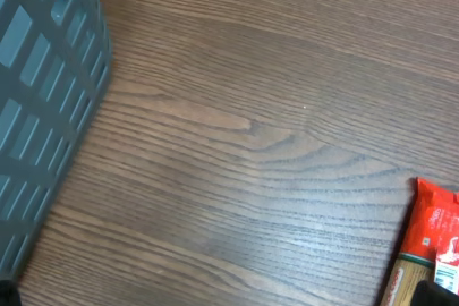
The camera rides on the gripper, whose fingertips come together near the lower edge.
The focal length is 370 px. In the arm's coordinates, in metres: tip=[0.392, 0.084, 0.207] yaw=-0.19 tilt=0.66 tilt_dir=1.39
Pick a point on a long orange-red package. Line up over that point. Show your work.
Long orange-red package: pixel (451, 228)
Going straight down, the gripper lands at: (209, 266)
Error right in the picture ≈ 0.181 m
Error up in the picture ≈ 0.031 m
Picture right, in the arm's axes = (cos(yaw), sin(yaw)) = (cos(-0.19), sin(-0.19)) = (0.982, -0.189)
Picture up, in the arm's axes = (-sin(yaw), cos(yaw)) = (0.189, 0.982)
Move = error right * picture right + error up * picture up = 0.181 * (0.982, -0.189) + 0.031 * (0.189, 0.982) = (0.184, -0.004) m
Goal = tip + move = (0.392, 0.084) + (0.184, -0.004) = (0.576, 0.080) m
Length of the move = sqrt(0.184^2 + (-0.004)^2) = 0.184 m
Lined up already (within 0.02 m)? 0.184 >= 0.02, so no
